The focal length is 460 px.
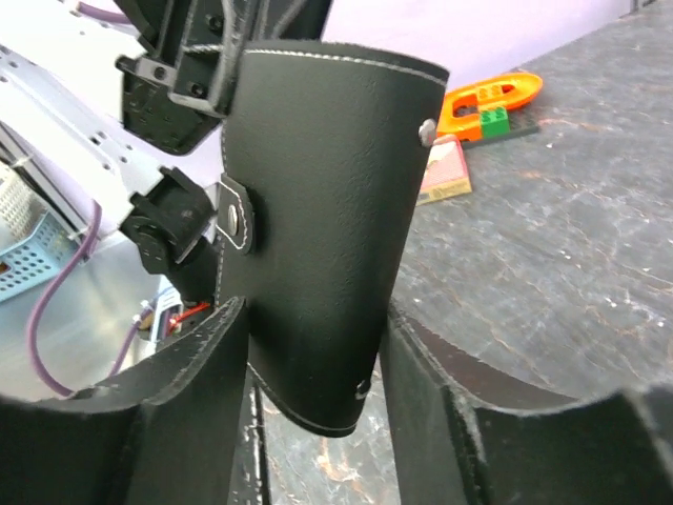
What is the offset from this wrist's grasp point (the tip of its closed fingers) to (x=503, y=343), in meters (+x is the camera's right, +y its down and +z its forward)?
(0.135, 0.052, 0.203)

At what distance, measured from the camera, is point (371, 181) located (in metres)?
0.110

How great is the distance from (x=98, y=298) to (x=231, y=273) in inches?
22.90

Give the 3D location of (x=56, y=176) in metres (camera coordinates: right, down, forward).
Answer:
(-0.452, -0.123, 0.710)

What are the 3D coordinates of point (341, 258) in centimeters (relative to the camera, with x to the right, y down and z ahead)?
(0.1, 0.1, 11.6)

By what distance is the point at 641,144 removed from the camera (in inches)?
18.36

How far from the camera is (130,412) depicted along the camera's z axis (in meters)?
0.055

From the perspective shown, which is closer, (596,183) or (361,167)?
(361,167)

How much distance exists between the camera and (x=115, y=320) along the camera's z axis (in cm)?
57.7

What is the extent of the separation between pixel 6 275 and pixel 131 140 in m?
0.395

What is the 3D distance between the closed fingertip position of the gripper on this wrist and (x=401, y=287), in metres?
0.298

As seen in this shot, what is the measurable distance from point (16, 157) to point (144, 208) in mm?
414

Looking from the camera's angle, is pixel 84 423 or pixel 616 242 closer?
pixel 84 423

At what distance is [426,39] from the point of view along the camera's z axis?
0.722 metres

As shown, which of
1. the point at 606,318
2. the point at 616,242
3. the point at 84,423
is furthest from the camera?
the point at 616,242

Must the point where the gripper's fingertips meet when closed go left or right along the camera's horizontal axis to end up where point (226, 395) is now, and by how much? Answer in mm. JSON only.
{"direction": "left", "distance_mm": 18}

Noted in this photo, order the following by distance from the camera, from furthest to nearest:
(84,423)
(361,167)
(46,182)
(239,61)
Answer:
1. (46,182)
2. (239,61)
3. (361,167)
4. (84,423)

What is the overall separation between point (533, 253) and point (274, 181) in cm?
34.7

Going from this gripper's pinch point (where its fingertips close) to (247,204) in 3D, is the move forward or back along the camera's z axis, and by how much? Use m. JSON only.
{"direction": "back", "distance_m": 0.022}

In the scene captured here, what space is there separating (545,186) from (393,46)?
376 millimetres

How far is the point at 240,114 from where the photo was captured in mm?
130

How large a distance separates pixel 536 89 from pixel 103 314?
63.0 centimetres

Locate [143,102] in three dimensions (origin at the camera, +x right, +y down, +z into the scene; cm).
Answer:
(-13.9, -10.8, 32.1)

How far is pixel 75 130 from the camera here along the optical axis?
0.407 meters

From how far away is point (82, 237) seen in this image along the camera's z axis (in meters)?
0.781

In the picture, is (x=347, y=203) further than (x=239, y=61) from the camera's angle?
No

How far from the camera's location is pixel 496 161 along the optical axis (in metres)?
0.536
